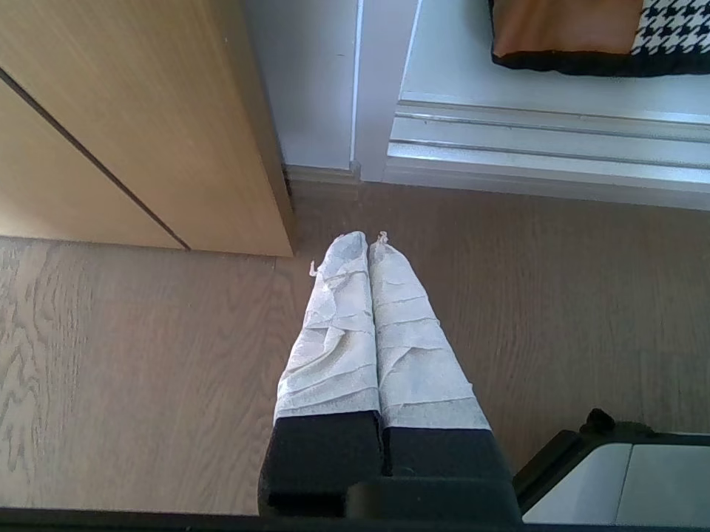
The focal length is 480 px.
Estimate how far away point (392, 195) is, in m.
0.731
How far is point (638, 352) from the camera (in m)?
0.667
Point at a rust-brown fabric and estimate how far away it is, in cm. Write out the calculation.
Pixel: (538, 24)
Endpoints: (494, 28), (636, 28)
Size in pixels = 636 - 494 = 142 px
Real size ≈ 17.3 cm
Distance = focal length · real size / size in pixels = 480 · 17.3 / 142 = 58.5 cm
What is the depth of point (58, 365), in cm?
67.5
